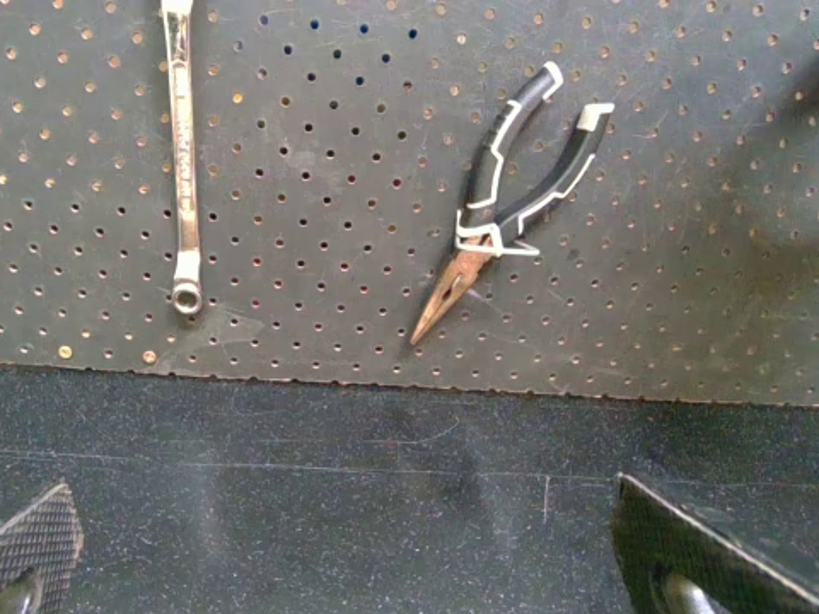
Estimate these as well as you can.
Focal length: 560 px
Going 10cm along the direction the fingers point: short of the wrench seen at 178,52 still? Yes
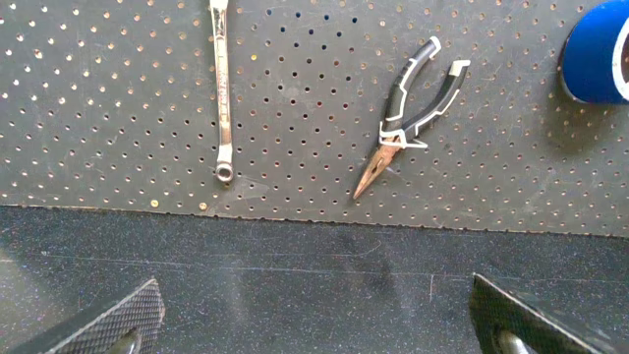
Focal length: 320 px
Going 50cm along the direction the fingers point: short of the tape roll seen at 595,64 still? No
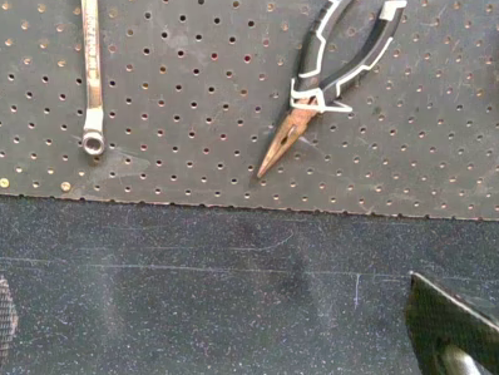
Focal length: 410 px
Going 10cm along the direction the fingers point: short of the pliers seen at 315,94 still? Yes
